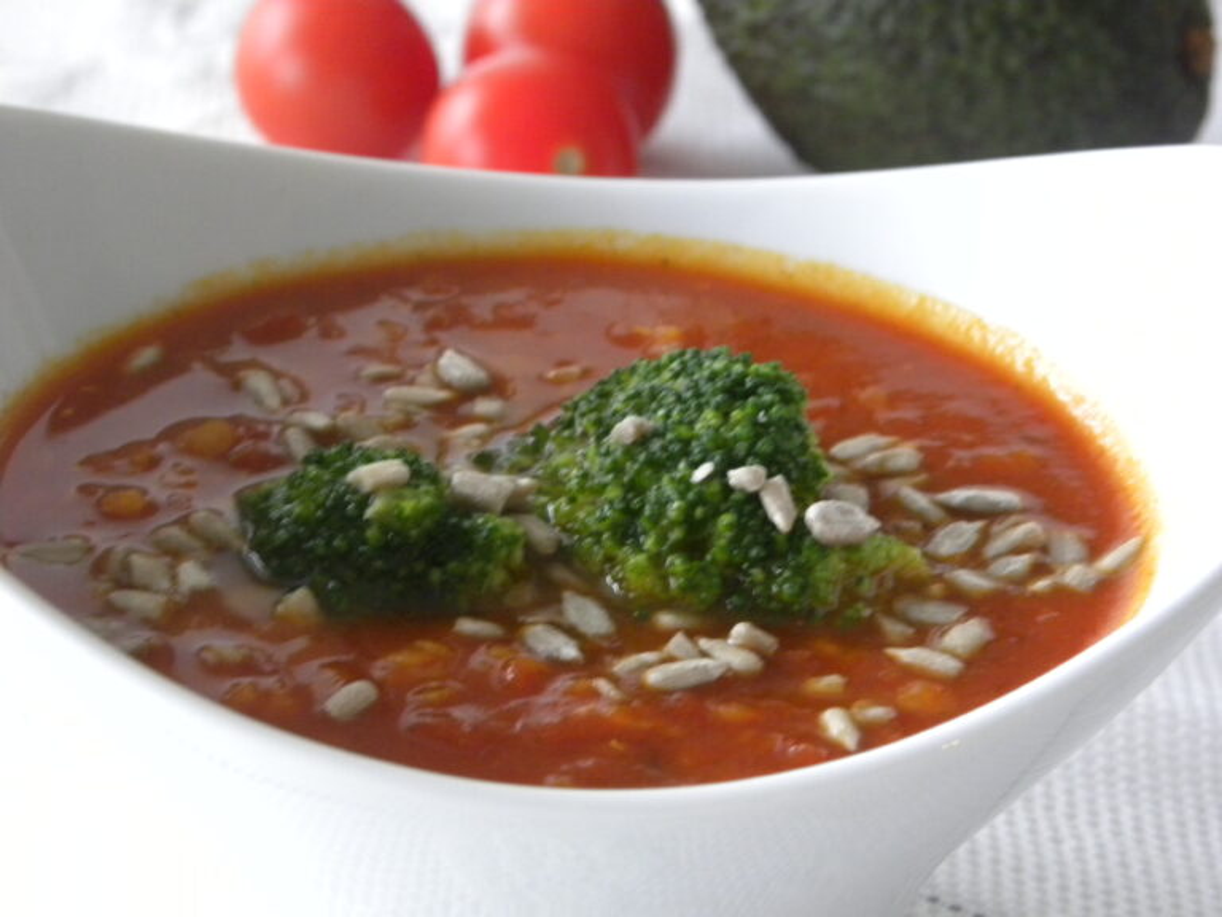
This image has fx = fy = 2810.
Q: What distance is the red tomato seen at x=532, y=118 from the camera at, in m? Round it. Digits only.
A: 0.44
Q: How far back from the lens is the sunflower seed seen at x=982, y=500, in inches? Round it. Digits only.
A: 12
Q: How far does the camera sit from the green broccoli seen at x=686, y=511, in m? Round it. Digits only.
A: 0.30
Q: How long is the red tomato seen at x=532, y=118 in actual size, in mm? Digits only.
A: 33
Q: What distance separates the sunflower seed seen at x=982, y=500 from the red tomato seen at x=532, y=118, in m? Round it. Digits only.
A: 0.15
